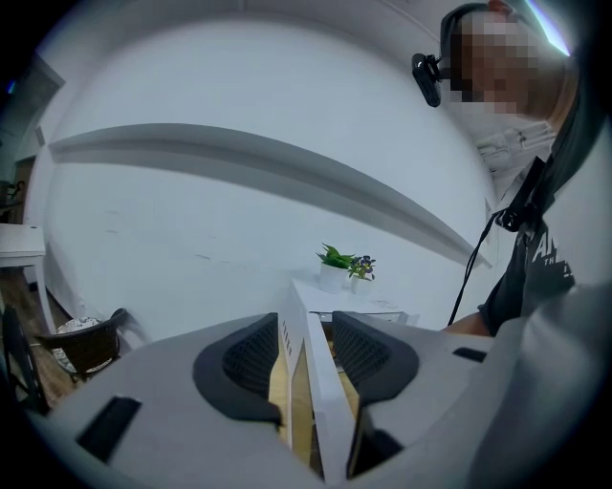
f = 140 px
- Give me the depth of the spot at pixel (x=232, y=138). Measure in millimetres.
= 440
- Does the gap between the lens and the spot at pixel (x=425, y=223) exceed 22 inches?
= yep
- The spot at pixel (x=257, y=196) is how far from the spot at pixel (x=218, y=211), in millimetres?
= 180
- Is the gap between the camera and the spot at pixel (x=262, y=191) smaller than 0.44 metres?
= nope
